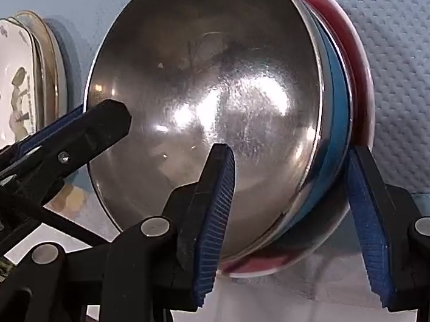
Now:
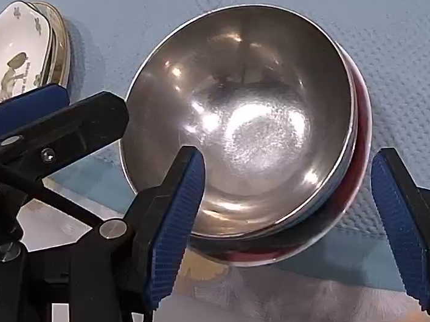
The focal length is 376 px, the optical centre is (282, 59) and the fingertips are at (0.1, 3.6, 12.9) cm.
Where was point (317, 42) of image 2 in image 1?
out of view
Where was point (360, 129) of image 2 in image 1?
[358, 86]
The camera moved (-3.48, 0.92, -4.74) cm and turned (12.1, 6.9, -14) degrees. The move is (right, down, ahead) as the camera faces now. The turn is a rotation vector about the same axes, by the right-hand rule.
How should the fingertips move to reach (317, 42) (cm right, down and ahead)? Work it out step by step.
In image 1: out of view, so can't triangulate
Depth ~ 17.6 cm
Right of the camera = (x - centre x) * depth / focal length = (317 - 282) * 17.6 / 376 = 1.6 cm
Down from the camera = (y - centre y) * depth / focal length = (42 - 59) * 17.6 / 376 = -0.8 cm
From the fingertips = (right, down, depth) - fingertips = (1.6, -0.8, 17.6) - (0.1, 3.6, 12.9) = (1.5, -4.4, 4.7) cm
Would the fingertips close on that exact spot? no
